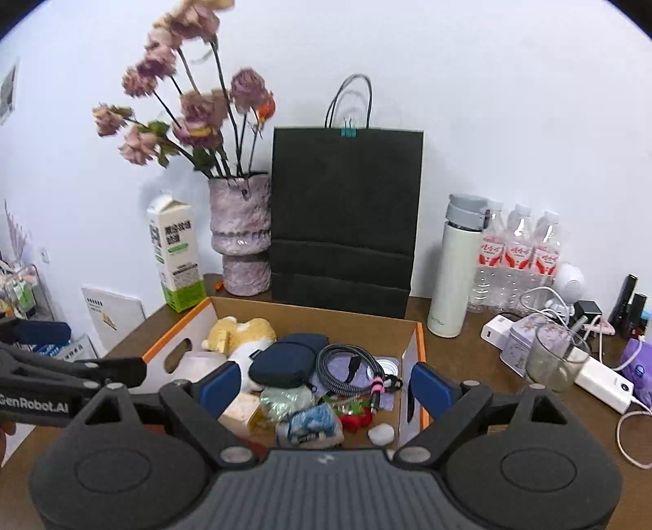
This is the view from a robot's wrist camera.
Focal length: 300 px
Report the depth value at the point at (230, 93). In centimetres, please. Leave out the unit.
37.0
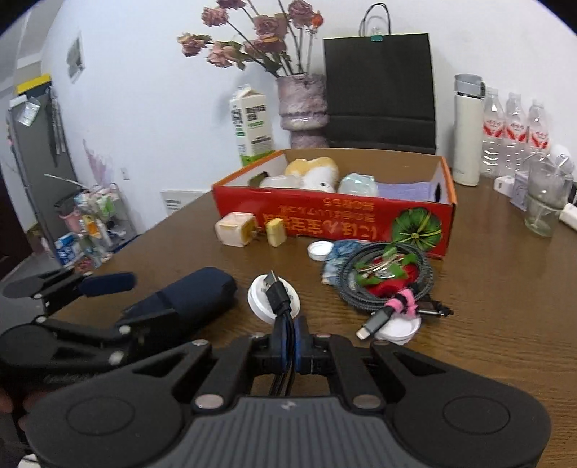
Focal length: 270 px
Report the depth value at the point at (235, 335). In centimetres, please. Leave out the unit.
23.6
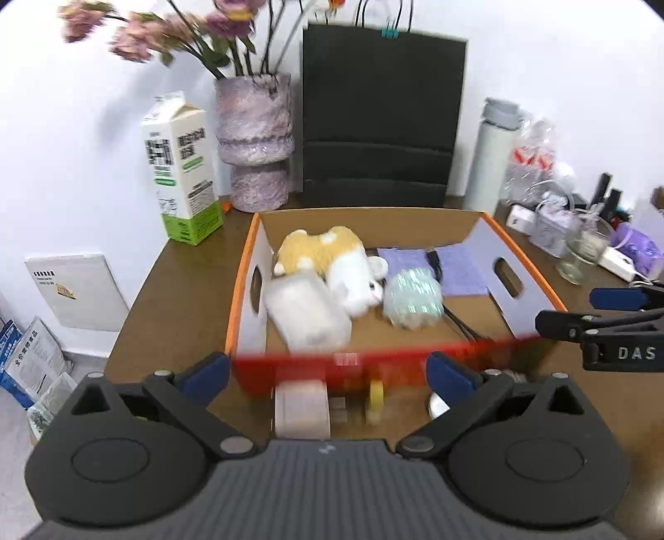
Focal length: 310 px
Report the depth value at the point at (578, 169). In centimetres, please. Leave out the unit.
58.0
